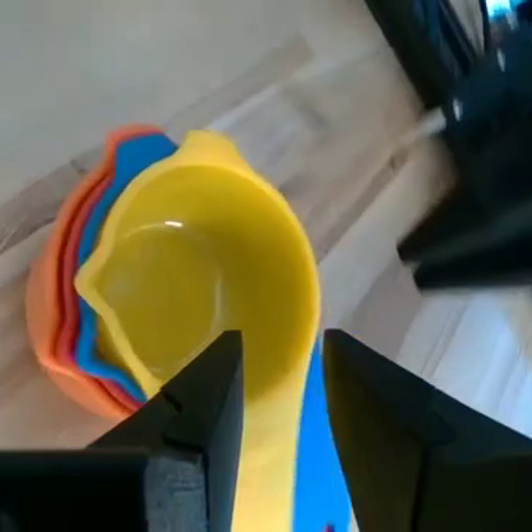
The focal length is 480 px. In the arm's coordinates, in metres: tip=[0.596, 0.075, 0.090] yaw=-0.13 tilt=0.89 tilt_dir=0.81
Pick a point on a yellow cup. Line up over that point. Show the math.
Yellow cup: at (197, 288)
Spot straight below the gripper: (131, 377)
Error right in the image ≈ 0.007 m
Error up in the image ≈ 0.028 m
Image right, in the arm's axes = (cos(yaw), sin(yaw)) = (cos(-0.13), sin(-0.13)) = (0.992, -0.130)
Image up, in the arm's axes = (-sin(yaw), cos(yaw)) = (0.130, 0.992)
Move = error right · image right + error up · image up = 0.007 · (0.992, -0.130) + 0.028 · (0.130, 0.992) = (0.011, 0.027) m
Goal = tip + move = (0.596, 0.075) + (0.011, 0.027) = (0.607, 0.102) m
Length of the move = √(0.011² + 0.027²) = 0.029 m
Lined up already (within 0.02 m)? 0.029 ≥ 0.02, so no
